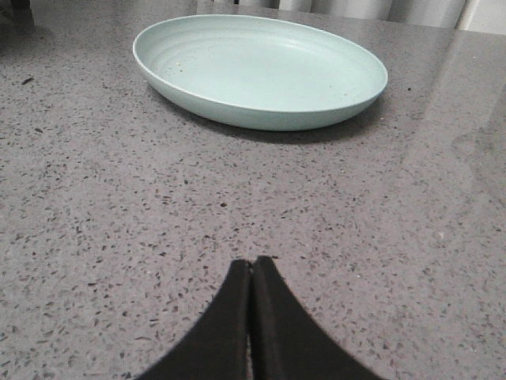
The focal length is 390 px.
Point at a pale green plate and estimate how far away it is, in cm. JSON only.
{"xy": [257, 73], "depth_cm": 34.5}
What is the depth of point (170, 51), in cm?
34.5
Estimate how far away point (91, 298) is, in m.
0.152
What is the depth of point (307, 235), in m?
0.194
